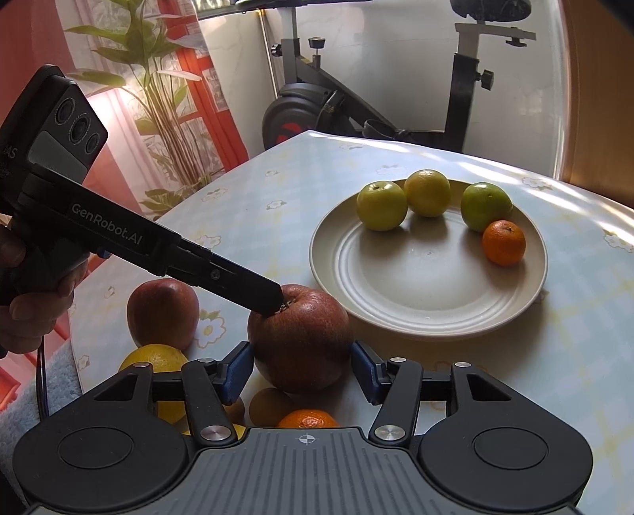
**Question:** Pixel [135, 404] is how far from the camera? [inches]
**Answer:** Approx. 2.4 in

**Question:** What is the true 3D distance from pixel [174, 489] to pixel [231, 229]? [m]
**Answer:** Approx. 0.344 m

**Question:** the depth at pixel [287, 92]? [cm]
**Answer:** Approx. 90.5 cm

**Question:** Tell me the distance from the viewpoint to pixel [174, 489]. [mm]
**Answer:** Approx. 39 mm

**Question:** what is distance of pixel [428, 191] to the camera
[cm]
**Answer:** Approx. 24.5 cm

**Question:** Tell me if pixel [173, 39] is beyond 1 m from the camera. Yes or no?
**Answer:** No

